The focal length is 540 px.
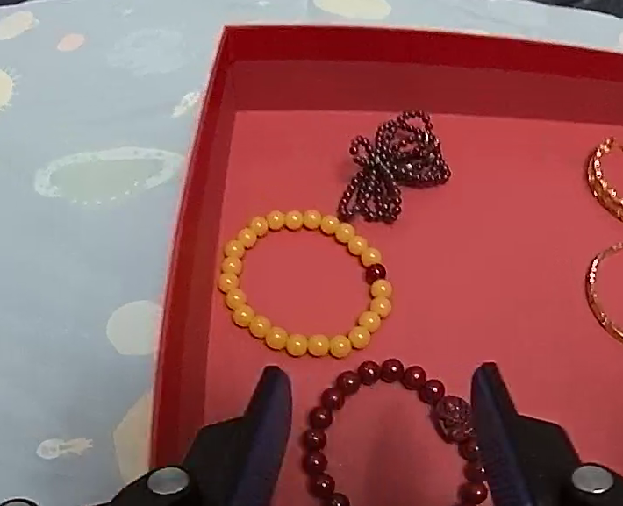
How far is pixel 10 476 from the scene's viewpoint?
6.10 inches

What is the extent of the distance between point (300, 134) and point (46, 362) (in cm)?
14.7

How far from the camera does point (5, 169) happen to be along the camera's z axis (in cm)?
23.6

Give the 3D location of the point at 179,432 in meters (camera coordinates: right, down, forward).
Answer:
(-0.037, 0.049, 0.139)

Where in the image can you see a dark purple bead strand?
(396,167)

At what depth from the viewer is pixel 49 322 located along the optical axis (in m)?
0.190

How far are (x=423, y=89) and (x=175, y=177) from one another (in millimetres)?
121

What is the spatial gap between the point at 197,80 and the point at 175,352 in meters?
0.178

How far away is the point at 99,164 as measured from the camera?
0.237 m

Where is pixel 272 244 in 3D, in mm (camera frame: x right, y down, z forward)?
(-15, -3, 209)

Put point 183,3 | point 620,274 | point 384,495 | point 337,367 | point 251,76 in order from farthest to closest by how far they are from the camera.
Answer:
1. point 183,3
2. point 251,76
3. point 620,274
4. point 337,367
5. point 384,495

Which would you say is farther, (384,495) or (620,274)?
(620,274)

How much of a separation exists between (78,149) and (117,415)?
136 millimetres

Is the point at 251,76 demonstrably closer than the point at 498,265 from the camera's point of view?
No

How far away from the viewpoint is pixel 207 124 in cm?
18.7

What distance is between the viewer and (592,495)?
2.68 inches

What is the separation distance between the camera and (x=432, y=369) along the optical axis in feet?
0.591

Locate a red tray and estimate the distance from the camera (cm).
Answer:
(448, 45), 22.3 cm

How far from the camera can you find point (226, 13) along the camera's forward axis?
31.3 cm

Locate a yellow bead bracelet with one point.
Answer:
(238, 281)
